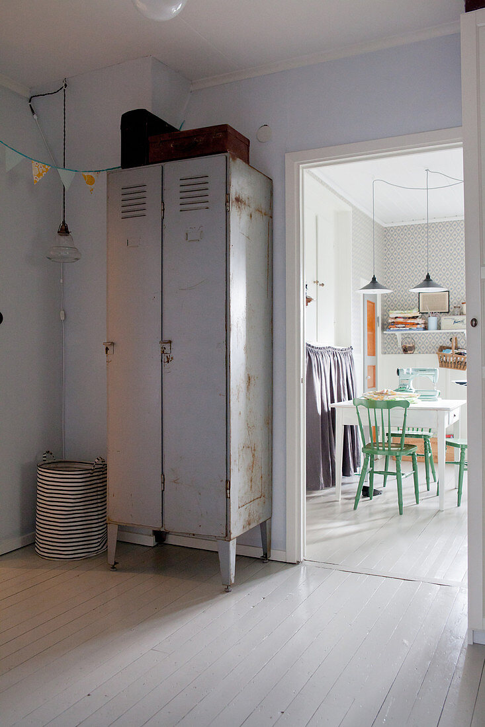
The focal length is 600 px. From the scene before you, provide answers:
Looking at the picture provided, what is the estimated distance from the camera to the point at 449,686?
2006 mm

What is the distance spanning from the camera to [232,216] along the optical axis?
2842 millimetres

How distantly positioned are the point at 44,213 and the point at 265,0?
5.87ft

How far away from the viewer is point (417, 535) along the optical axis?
3.74 metres

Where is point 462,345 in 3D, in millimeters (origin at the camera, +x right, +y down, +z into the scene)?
(2542, -211, 6910)

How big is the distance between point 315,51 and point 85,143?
146 centimetres

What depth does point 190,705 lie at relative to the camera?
1882mm

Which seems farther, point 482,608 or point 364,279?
point 364,279

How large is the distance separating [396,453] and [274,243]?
206 centimetres

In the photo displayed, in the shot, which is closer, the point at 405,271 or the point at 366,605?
the point at 366,605

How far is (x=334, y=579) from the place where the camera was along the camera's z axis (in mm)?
2994

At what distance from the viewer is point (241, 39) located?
3035 mm

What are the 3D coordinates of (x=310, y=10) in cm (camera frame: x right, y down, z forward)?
(32, -164, 278)

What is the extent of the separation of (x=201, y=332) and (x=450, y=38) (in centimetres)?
186

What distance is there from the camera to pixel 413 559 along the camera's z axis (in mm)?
3293

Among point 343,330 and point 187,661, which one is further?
point 343,330

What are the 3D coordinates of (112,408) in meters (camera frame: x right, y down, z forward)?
(-0.68, 0.23, 3.12)

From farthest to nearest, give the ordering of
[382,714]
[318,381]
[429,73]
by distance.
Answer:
[318,381], [429,73], [382,714]

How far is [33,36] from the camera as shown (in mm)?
3043

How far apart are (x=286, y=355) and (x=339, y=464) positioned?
1785mm

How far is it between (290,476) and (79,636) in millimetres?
1349

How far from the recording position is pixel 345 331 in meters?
6.02

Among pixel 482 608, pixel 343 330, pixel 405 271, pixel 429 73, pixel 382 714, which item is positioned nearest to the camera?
pixel 382 714
